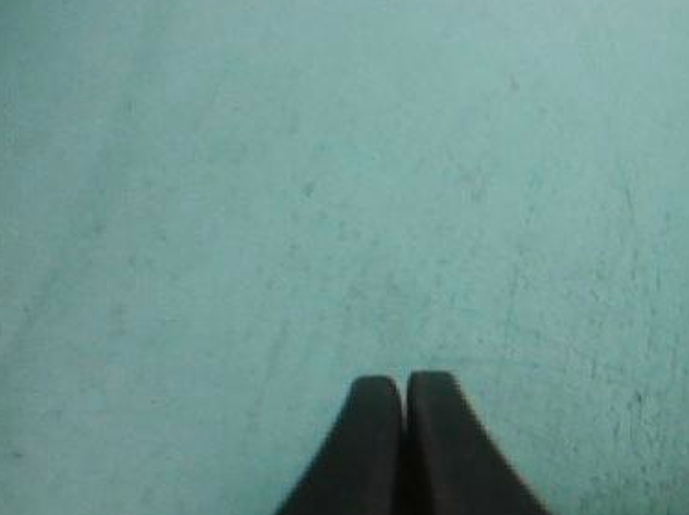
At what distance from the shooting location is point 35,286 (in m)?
0.245

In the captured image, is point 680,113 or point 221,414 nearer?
point 221,414

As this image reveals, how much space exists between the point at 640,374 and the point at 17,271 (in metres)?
0.250

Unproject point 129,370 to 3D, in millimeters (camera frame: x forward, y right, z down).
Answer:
(255, -58, 31)

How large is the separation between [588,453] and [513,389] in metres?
0.044

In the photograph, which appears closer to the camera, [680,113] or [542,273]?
[542,273]

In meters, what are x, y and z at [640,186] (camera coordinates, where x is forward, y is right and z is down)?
(0.399, 0.132, -0.032)

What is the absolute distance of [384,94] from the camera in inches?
12.76

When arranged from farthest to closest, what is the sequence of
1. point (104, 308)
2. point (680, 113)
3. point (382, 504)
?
1. point (680, 113)
2. point (104, 308)
3. point (382, 504)

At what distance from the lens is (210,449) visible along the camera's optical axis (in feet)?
0.870

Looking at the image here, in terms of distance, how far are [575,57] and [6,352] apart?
0.265m

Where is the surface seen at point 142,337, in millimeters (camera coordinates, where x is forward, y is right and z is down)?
(259, -56, 22)

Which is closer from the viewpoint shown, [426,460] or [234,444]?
[426,460]

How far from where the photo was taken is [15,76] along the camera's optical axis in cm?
25.1

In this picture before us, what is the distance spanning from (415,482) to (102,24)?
209mm

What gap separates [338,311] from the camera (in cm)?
29.7

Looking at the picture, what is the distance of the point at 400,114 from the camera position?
1.074 ft

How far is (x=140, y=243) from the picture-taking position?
0.263 metres

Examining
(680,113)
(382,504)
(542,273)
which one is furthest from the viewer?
(680,113)

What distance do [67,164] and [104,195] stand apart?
13 millimetres

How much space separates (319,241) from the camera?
29.8cm

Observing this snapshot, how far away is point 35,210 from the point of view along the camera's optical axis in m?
0.248

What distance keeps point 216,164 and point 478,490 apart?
20.7cm
